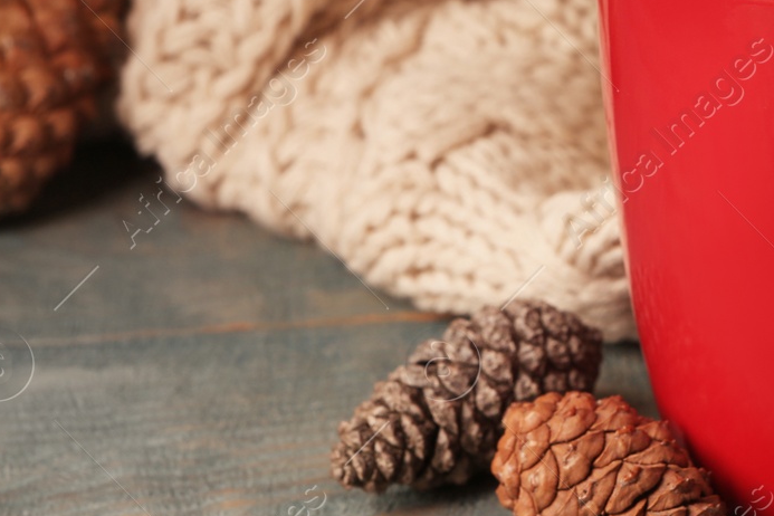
Operator: How broad is the small dark pine cone near [461, 397]?
Robot: 0.021 metres.
Operator: wondering how long the small dark pine cone near [461, 397] is
(A) 0.086 metres (B) 0.014 metres (C) 0.026 metres (D) 0.047 metres
Robot: (D) 0.047 metres
Operator: What is the distance between the camera and the small dark pine cone near [461, 397]?
(A) 0.402 metres (B) 0.210 metres (C) 0.771 metres (D) 0.110 metres
Robot: (A) 0.402 metres
Operator: Give the 3D distance separating the brown open pine cone near [615, 495] and the small dark pine cone near [461, 397].
(A) 0.020 metres (B) 0.035 metres
Robot: (B) 0.035 metres
